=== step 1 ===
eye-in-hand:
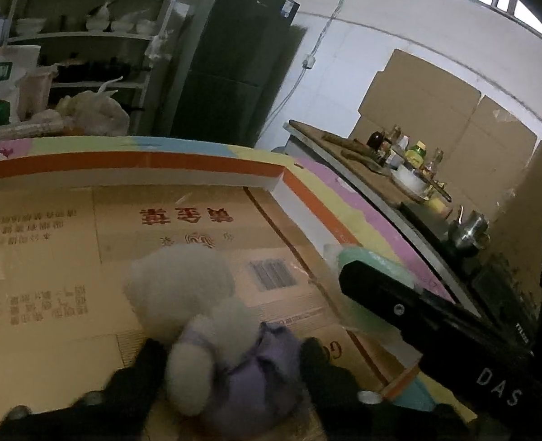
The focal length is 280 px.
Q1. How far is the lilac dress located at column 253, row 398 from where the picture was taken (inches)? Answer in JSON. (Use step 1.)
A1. {"result_in": 3.5}

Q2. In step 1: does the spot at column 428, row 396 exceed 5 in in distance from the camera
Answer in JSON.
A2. {"result": true}

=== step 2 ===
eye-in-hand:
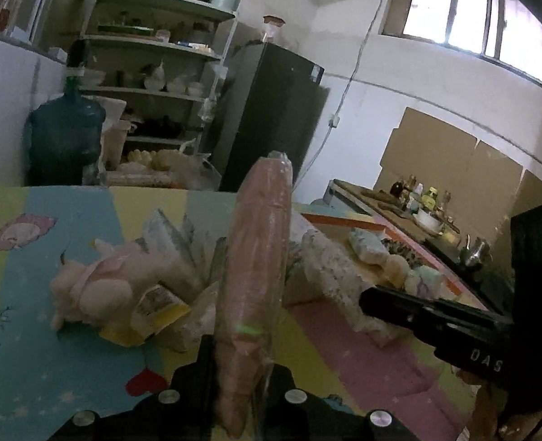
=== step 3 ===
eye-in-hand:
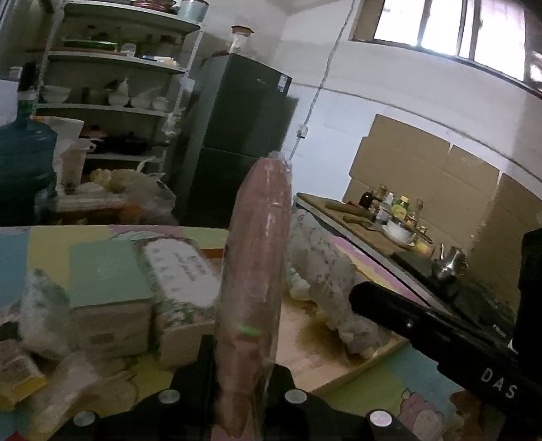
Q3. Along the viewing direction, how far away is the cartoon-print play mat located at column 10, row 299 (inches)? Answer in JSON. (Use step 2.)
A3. {"result_in": 5.5}

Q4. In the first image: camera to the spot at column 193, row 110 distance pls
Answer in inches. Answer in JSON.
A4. {"result_in": 65.2}

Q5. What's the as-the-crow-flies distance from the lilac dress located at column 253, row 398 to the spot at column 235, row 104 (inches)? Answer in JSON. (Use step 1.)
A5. {"result_in": 76.7}

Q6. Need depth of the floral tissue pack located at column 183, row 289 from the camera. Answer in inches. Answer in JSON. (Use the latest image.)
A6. {"result_in": 8.7}

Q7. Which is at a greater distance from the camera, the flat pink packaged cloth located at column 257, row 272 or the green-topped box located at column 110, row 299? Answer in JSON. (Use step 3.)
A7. {"result": "green-topped box"}

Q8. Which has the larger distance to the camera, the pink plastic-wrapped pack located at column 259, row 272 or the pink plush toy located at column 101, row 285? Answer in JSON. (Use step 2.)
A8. {"result": "pink plush toy"}

